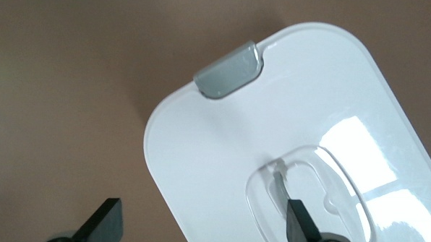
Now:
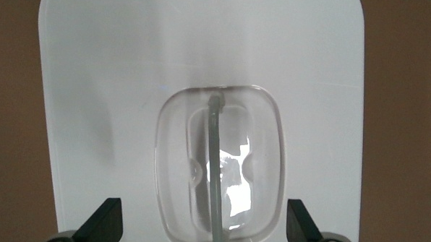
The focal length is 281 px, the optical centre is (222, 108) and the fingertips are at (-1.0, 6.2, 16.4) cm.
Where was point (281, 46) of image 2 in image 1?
[308, 107]
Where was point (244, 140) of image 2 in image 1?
[316, 185]
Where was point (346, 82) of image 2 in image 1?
[374, 108]
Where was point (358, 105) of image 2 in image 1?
[395, 118]
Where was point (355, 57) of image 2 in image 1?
[372, 85]
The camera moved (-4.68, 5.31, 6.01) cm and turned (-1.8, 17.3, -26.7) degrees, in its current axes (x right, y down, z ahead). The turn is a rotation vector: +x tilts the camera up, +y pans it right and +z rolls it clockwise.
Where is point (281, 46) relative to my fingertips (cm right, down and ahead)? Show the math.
Same point in image 1: (308, 107)
Lens distortion: small
Corrected for the turn = (308, 107) rotated by (1.8, -17.3, 26.7) degrees = (217, 117)
Parallax in y = 117 - 46 = 71 px
Pixels from centre = 117 - 108 = 9 px
Depth = (focal length * move down - pixels from centre * move ahead) / parallax = (281 * 5.31 - 9 * 6.01) / 71 = (1492.11 - 54.09) / 71 = 1438.02 / 71 = 20.3 cm
Right of the camera = (x - centre x) * depth / focal length = (281 - 222) * 20.3 / 281 = 4.3 cm
Down from the camera = (y - centre y) * depth / focal length = (46 - 108) * 20.3 / 281 = -4.5 cm
From the fingertips = (right, down, depth) - fingertips = (4.3, -4.5, 20.3) - (-1.0, 6.2, 16.4) = (5.3, -10.7, 3.9) cm
Between the fingers? no
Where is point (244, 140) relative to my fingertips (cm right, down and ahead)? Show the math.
Same point in image 1: (316, 185)
Lens distortion: small
Corrected for the turn = (316, 185) rotated by (1.8, -17.3, 26.7) degrees = (190, 187)
Parallax in x = 190 - 244 = -54 px
Pixels from centre = 190 - 222 = -32 px
Depth = (focal length * move right - pixels from centre * move ahead) / parallax = (281 * (-4.68) - (-32) * 6.01) / (-54) = (-1315.08 - (-192.32)) / (-54) = -1122.76 / (-54) = 20.8 cm
Right of the camera = (x - centre x) * depth / focal length = (244 - 222) * 20.8 / 281 = 1.6 cm
Down from the camera = (y - centre y) * depth / focal length = (140 - 108) * 20.8 / 281 = 2.4 cm
From the fingertips = (right, down, depth) - fingertips = (1.6, 2.4, 20.8) - (-1.0, 6.2, 16.4) = (2.6, -3.8, 4.4) cm
Between the fingers? no
